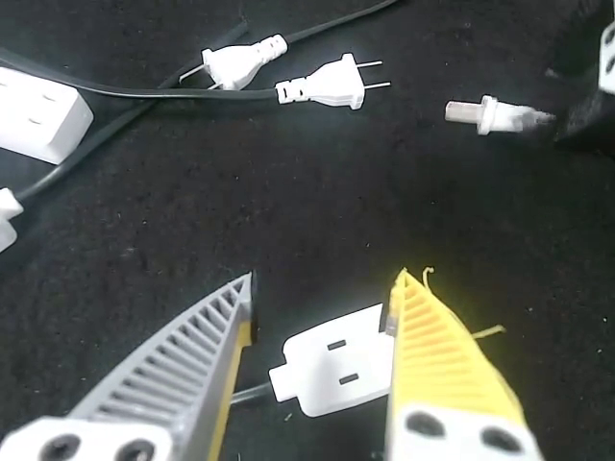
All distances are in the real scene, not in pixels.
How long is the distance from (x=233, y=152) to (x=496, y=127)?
11.2 cm

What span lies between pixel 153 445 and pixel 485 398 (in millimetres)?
57

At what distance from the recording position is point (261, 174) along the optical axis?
0.190 metres

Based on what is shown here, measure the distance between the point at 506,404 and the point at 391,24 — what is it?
200 mm

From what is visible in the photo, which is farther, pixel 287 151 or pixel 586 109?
pixel 287 151

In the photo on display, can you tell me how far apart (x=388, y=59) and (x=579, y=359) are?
156 millimetres

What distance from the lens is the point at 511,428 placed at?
71 millimetres

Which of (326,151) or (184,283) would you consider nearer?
(184,283)

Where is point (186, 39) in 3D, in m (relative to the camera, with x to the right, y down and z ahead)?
(-0.054, -0.090, 0.214)

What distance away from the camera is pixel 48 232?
0.175 m

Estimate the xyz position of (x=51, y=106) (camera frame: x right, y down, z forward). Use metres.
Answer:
(-0.098, -0.047, 0.175)

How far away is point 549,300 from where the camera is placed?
175 mm

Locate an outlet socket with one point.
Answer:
(332,369)

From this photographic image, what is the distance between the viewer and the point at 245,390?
158 millimetres

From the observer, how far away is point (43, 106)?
17.5cm

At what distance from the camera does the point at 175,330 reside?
0.308 ft

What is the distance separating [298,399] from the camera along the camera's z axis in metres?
0.157

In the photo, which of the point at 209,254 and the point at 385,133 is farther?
the point at 385,133
